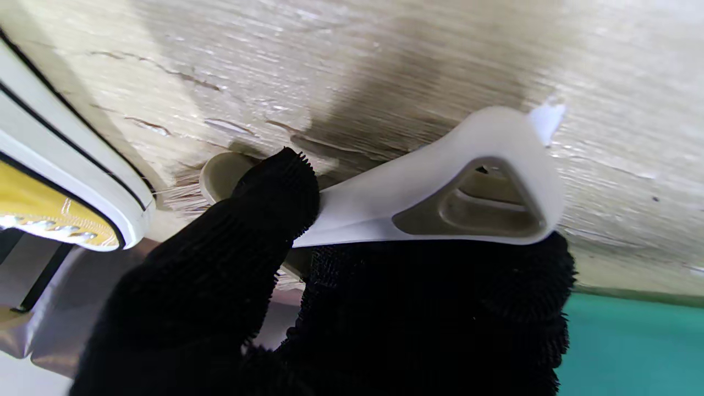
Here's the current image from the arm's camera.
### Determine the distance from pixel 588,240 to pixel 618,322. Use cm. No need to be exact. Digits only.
6

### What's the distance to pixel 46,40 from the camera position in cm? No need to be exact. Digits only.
9

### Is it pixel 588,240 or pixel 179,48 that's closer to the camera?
pixel 179,48

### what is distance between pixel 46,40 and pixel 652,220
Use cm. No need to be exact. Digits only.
18

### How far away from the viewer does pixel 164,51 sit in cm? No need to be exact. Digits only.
8

